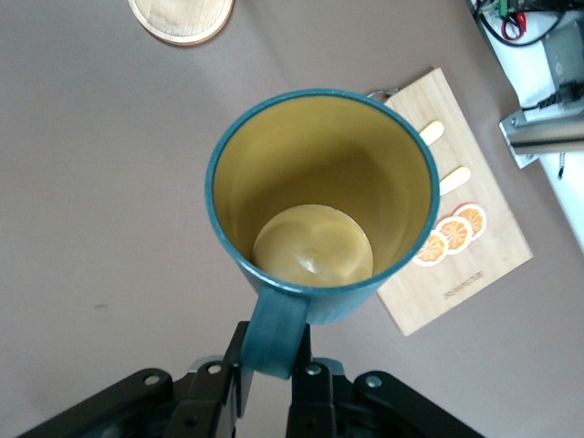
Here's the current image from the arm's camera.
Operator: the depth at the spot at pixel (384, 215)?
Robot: The spot at pixel (384, 215) appears at a camera distance of 17.4 centimeters.
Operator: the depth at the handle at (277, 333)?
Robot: The handle at (277, 333) appears at a camera distance of 11.8 centimeters.
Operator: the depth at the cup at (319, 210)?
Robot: The cup at (319, 210) appears at a camera distance of 21.7 centimeters.
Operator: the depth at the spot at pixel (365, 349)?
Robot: The spot at pixel (365, 349) appears at a camera distance of 56.9 centimeters.
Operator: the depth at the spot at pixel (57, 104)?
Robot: The spot at pixel (57, 104) appears at a camera distance of 47.1 centimeters.
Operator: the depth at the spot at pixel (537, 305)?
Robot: The spot at pixel (537, 305) appears at a camera distance of 58.9 centimeters.
